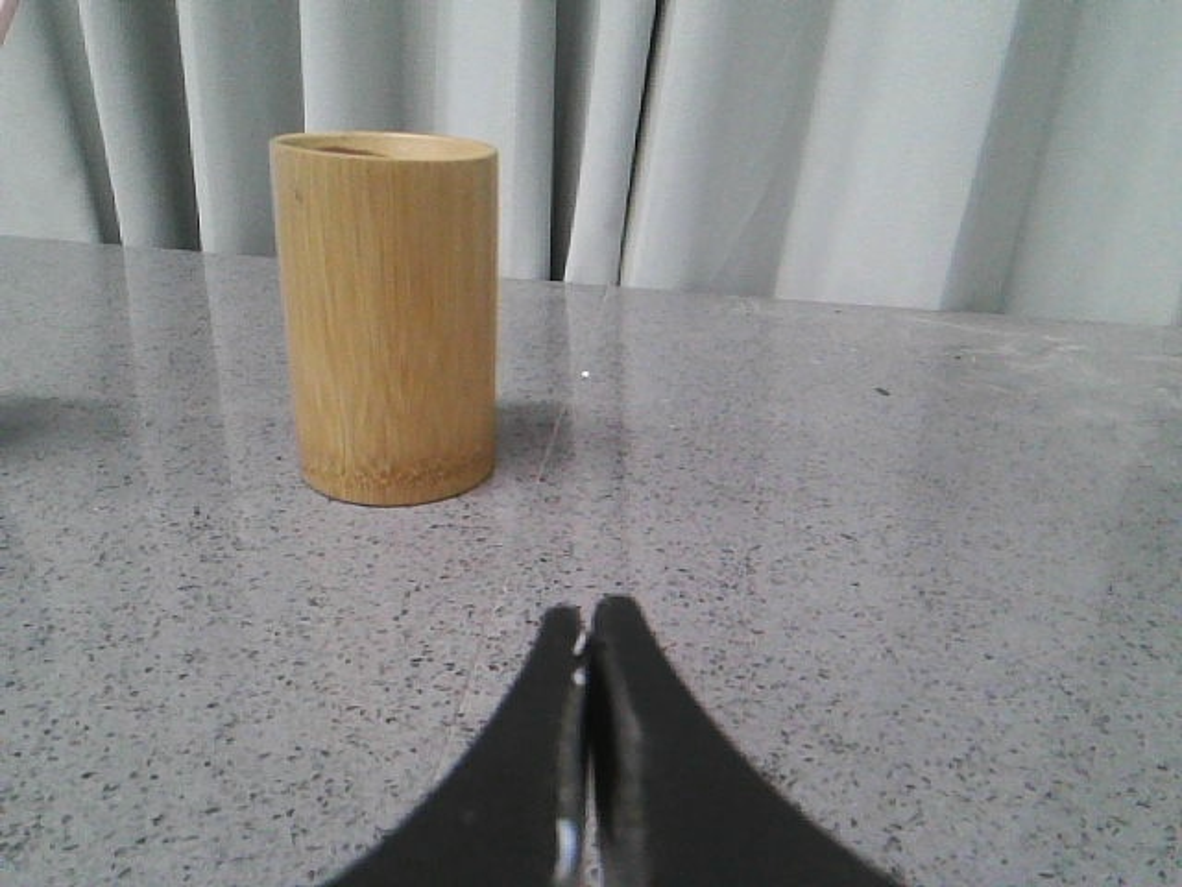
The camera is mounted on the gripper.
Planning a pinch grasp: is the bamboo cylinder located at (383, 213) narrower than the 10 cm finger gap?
yes
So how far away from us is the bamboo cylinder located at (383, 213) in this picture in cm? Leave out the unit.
29.3
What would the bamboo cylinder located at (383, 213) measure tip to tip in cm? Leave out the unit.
14.4
